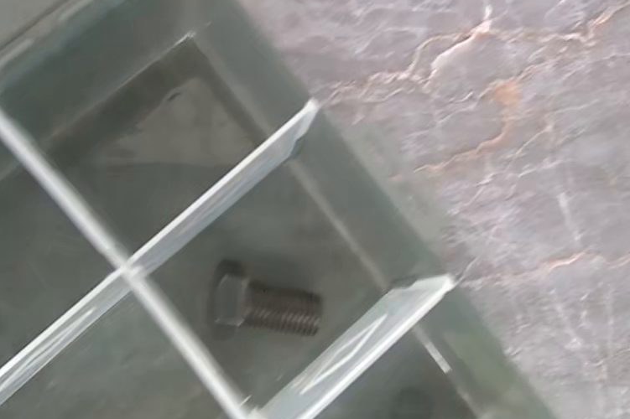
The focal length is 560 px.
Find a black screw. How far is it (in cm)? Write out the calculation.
Position in the image: (253, 305)
Opposite edges: (211, 298), (320, 298)
Size in the image = 320 - 211 = 109 px
Physical size ≈ 4.0 cm
Depth = focal length * physical size / size in the image = 560 * 4.0 / 109 = 20.6 cm
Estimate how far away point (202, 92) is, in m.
0.219
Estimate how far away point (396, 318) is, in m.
0.170
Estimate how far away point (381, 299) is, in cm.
21.5
